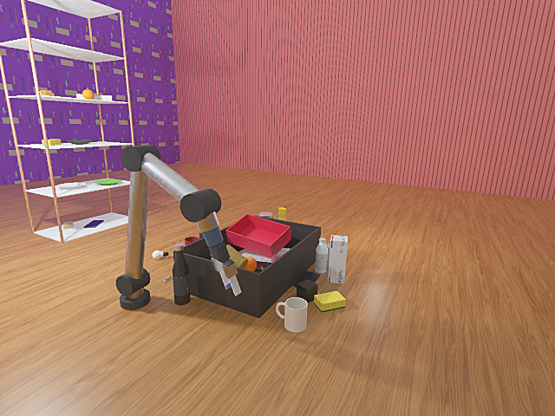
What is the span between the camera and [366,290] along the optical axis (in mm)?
1316

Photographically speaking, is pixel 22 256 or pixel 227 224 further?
pixel 227 224

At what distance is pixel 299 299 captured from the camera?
1.088 m

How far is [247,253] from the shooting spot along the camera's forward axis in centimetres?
151.8

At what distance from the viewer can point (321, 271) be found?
1463mm

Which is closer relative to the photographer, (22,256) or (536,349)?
(536,349)

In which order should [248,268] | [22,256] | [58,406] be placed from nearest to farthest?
[58,406] < [248,268] < [22,256]

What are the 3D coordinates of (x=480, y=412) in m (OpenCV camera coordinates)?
(0.492, 0.496, 0.762)

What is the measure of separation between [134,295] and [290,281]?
598 millimetres

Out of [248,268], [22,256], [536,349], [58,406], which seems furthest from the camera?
[22,256]

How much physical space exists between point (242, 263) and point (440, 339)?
0.749 metres

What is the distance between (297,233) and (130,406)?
105.5 centimetres

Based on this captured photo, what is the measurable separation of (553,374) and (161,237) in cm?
179.7

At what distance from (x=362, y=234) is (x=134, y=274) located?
136.5 centimetres

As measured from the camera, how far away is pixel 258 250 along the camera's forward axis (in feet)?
4.641

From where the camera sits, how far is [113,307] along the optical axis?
116.1cm

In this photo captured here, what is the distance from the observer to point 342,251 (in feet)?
4.365

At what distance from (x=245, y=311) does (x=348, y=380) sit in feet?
1.406

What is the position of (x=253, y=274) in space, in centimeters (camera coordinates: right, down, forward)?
(-8.2, 22.8, 108.1)

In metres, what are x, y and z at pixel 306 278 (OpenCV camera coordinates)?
(0.128, 0.312, 1.391)

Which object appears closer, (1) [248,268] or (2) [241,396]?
(2) [241,396]

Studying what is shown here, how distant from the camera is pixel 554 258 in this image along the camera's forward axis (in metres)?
1.687

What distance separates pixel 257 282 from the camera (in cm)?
108.0
